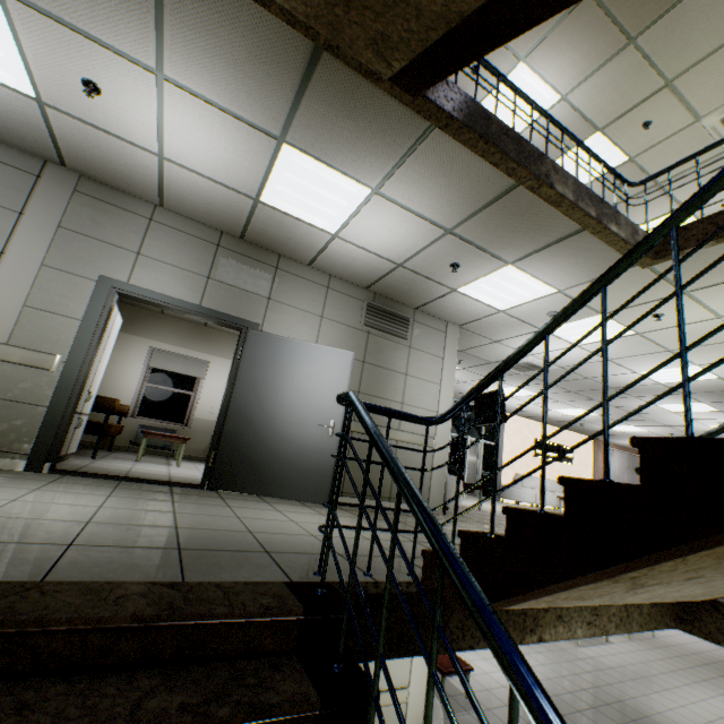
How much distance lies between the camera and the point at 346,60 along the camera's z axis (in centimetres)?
246

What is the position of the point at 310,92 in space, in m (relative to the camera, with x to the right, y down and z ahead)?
(-0.40, -2.10, 2.81)

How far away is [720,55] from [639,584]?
23.8 ft

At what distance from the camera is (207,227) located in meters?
4.85

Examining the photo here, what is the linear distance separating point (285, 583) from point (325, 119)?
335cm

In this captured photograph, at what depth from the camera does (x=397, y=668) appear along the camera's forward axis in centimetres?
514

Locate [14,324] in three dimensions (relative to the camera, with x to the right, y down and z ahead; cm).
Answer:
(-358, -39, 373)

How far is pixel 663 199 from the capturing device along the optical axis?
7.54m

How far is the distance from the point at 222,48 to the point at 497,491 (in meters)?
3.48

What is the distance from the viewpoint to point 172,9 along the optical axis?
241 centimetres

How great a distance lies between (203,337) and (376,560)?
826cm

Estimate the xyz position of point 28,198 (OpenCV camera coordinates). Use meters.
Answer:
(-3.65, -1.79, 3.97)

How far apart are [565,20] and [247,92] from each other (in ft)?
16.1

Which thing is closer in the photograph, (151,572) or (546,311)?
(151,572)

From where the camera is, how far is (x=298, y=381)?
477 cm

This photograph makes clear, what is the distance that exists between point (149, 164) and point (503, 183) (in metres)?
3.66

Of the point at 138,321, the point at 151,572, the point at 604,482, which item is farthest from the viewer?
the point at 138,321

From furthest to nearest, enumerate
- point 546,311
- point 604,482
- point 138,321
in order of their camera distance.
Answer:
1. point 138,321
2. point 546,311
3. point 604,482

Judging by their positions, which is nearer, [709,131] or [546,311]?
[546,311]

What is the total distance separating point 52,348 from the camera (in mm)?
3869

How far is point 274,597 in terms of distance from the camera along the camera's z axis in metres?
1.57

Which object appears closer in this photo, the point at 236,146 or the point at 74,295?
the point at 236,146

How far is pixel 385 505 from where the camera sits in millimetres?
5426
